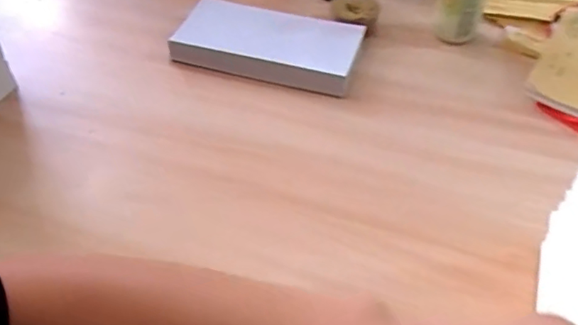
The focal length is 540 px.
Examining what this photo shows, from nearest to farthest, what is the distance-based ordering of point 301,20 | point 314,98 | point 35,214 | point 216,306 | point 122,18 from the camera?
point 216,306
point 35,214
point 314,98
point 301,20
point 122,18

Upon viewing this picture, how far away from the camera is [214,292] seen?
28.8 centimetres

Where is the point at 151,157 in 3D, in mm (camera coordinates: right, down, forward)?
(-166, -5, 634)

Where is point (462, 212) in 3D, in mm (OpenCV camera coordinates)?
(190, 55, 611)

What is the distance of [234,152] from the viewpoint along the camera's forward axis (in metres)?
0.654

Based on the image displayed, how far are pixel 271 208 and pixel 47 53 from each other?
1.522 ft

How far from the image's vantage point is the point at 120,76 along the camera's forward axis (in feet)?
2.530

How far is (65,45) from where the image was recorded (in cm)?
81.1

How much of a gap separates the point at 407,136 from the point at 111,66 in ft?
1.461

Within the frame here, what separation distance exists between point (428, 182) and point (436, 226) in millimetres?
64

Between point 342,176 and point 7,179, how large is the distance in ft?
1.287

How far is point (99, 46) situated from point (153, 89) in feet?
0.517

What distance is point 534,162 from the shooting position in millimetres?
662

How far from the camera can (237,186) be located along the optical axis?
2.035ft

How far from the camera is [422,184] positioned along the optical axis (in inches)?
25.13

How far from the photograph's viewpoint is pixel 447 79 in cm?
77.2

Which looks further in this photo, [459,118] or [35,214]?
[459,118]

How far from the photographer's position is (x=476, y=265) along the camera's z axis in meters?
0.561

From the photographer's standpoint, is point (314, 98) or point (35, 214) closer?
point (35, 214)

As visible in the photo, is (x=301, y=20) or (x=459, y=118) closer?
(x=459, y=118)

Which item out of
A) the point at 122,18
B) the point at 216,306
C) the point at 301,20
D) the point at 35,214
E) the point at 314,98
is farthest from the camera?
the point at 122,18

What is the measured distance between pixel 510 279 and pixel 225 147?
1.116 ft

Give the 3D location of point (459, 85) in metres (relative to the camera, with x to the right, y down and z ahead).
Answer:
(0.235, -0.107, 0.765)
